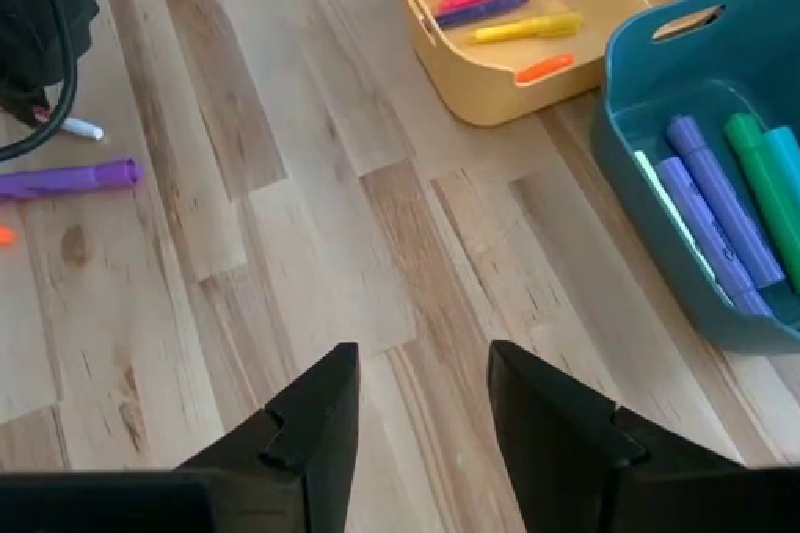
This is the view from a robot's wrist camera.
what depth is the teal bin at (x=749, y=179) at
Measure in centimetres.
32.1 cm
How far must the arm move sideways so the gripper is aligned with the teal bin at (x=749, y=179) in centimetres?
right 22.4 cm
